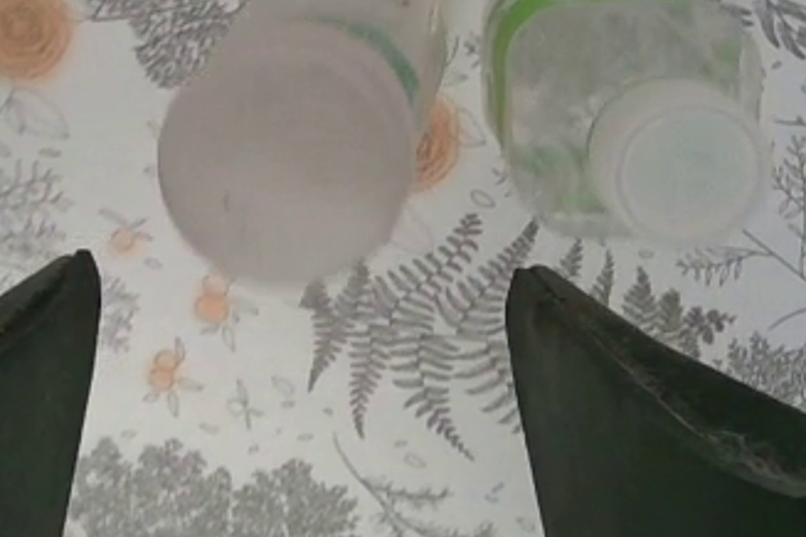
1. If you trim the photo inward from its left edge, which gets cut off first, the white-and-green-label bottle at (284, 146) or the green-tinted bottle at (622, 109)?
the white-and-green-label bottle
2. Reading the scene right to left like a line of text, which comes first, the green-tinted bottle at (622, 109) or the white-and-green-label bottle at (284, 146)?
the green-tinted bottle
